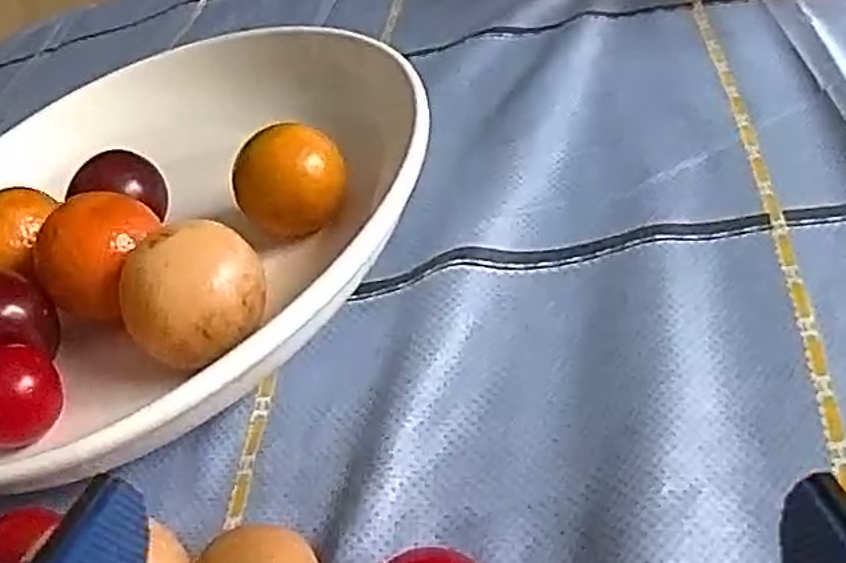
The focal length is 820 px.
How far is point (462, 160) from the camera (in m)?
0.301
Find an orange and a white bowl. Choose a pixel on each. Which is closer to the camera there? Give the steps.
Orange: at (292, 175), depth ≈ 25.8 cm
White bowl: at (181, 108), depth ≈ 36.8 cm
Depths: 25.8 < 36.8
Answer: orange
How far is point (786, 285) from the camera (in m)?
0.219
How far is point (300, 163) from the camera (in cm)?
25.9
